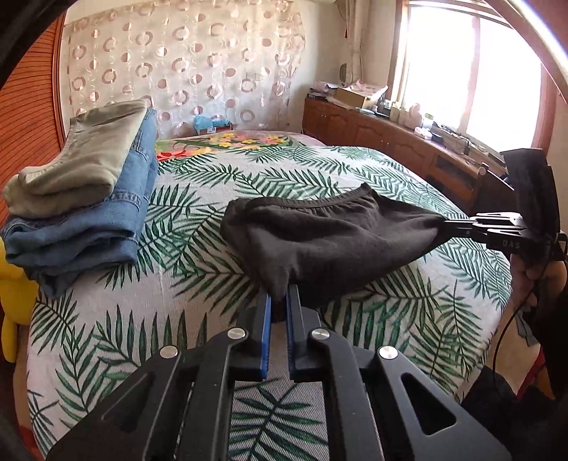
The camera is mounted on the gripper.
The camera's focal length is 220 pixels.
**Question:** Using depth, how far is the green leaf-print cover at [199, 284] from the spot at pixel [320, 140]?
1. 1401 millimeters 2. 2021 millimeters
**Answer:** 2. 2021 millimeters

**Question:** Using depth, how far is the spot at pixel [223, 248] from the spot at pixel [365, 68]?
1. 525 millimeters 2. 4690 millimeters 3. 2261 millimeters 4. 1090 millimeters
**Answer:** 3. 2261 millimeters

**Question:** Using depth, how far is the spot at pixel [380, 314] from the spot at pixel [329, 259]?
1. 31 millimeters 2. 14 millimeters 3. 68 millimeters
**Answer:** 3. 68 millimeters

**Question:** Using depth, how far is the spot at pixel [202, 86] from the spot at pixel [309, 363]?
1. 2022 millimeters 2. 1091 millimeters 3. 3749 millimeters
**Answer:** 1. 2022 millimeters

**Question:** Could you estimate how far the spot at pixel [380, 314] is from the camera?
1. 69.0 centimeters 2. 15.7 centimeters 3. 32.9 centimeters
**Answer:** 2. 15.7 centimeters

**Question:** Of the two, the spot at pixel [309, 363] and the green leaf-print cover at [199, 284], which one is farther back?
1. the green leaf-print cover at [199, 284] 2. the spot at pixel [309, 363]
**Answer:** 1. the green leaf-print cover at [199, 284]

